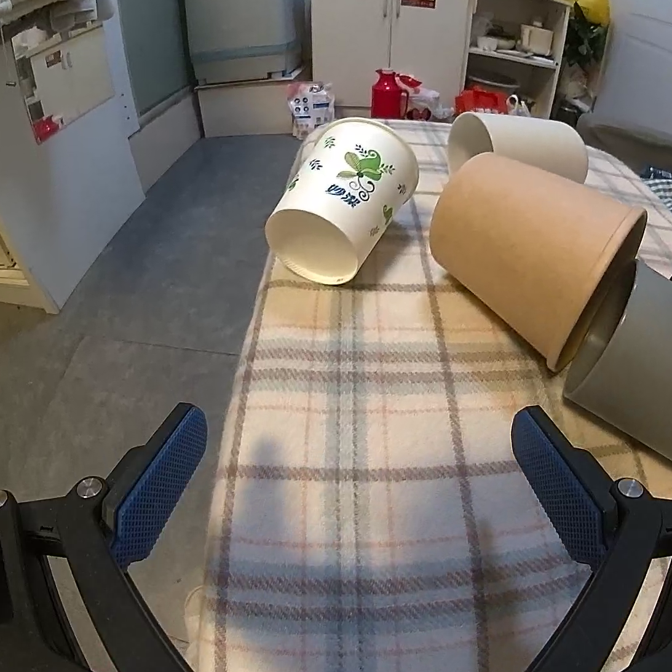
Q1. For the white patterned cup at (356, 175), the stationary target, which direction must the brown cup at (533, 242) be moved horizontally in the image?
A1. left

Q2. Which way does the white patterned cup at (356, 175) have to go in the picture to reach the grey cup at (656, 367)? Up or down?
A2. down

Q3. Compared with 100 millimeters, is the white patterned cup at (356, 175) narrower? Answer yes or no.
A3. Yes

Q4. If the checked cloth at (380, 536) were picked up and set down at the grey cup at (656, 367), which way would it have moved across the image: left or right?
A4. right

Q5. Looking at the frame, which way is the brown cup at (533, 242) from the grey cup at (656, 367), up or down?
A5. up

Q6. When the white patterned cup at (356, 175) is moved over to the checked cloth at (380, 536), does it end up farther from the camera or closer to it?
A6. closer

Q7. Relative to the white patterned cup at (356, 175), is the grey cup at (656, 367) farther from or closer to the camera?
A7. closer

